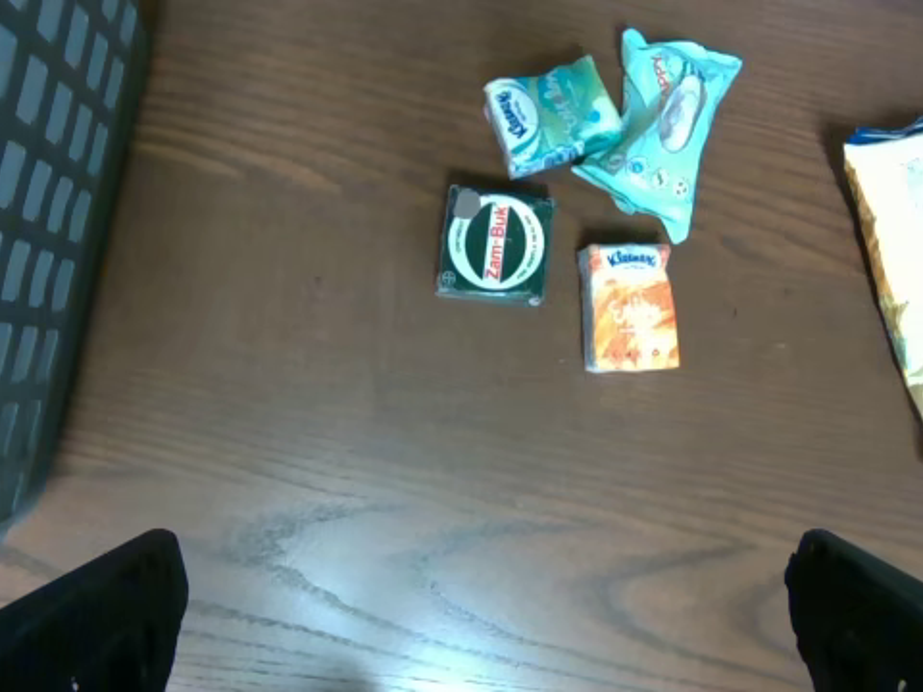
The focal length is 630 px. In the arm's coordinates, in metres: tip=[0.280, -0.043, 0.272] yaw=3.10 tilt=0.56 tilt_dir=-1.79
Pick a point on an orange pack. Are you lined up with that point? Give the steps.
Orange pack: at (627, 295)
Where the gripper would land: (427, 447)
Error right in the picture ≈ 0.110 m
Error up in the picture ≈ 0.089 m
Picture right, in the arm's axes = (cos(yaw), sin(yaw)) = (cos(3.10), sin(3.10)) = (-0.999, 0.042)
Picture up, in the arm's axes = (-sin(yaw), cos(yaw)) = (-0.042, -0.999)
Move = error right · picture right + error up · picture up = 0.110 · (-0.999, 0.042) + 0.089 · (-0.042, -0.999) = (-0.114, -0.084) m
Goal = tip + move = (0.280, -0.043) + (-0.114, -0.084) = (0.166, -0.127) m
Distance to move = √((-0.114)² + (-0.084)²) = 0.142 m
Lined up (within 0.02 m)? 0.142 ≥ 0.02, so no
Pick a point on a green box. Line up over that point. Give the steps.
Green box: at (500, 222)
Where the gripper would land: (427, 447)
Error right in the picture ≈ 0.039 m
Error up in the picture ≈ 0.131 m
Picture right, in the arm's axes = (cos(yaw), sin(yaw)) = (cos(3.10), sin(3.10)) = (-0.999, 0.042)
Picture up, in the arm's axes = (-sin(yaw), cos(yaw)) = (-0.042, -0.999)
Move = error right · picture right + error up · picture up = 0.039 · (-0.999, 0.042) + 0.131 · (-0.042, -0.999) = (-0.044, -0.129) m
Goal = tip + move = (0.280, -0.043) + (-0.044, -0.129) = (0.236, -0.172) m
Distance to move = √((-0.044)² + (-0.129)²) = 0.136 m
Lined up before moving (within 0.02 m)? 0.136 ≥ 0.02, so no
